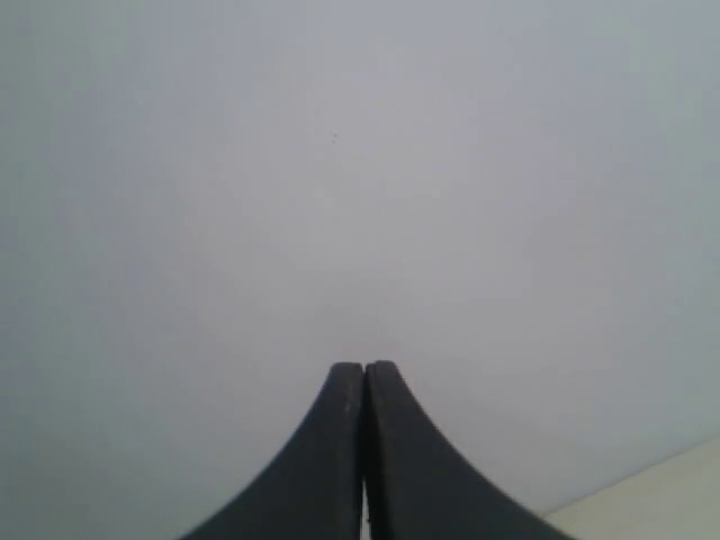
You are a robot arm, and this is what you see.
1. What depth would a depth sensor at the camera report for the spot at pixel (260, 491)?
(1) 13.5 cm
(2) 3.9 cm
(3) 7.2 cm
3
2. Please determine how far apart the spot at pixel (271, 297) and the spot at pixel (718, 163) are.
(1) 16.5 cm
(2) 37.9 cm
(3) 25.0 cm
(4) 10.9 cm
2
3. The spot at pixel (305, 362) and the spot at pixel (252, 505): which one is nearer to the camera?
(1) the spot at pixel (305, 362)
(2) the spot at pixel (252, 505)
2
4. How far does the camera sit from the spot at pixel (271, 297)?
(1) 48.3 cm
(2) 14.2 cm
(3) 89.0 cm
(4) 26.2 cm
1
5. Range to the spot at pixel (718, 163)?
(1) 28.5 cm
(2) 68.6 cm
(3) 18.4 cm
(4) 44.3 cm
4
